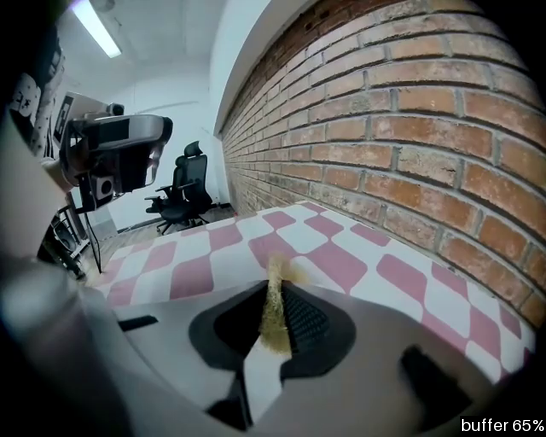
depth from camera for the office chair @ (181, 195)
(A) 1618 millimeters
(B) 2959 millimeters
(A)
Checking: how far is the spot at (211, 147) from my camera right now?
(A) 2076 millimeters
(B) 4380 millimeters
(A)
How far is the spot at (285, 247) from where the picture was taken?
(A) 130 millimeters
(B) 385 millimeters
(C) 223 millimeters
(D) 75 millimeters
(C)
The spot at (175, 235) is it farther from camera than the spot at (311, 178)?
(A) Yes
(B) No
(B)
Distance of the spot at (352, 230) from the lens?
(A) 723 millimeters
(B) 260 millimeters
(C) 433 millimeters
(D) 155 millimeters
(B)
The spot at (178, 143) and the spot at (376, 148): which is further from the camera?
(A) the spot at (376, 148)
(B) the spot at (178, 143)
(B)
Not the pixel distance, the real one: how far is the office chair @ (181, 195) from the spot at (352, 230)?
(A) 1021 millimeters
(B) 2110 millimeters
(B)
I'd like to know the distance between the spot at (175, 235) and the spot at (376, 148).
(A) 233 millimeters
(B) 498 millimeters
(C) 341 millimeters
(B)
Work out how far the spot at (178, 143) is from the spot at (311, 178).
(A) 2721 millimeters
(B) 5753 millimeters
(A)
